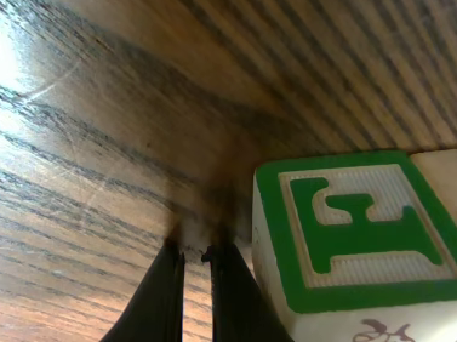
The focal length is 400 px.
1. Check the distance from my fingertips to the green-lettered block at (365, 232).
44 mm
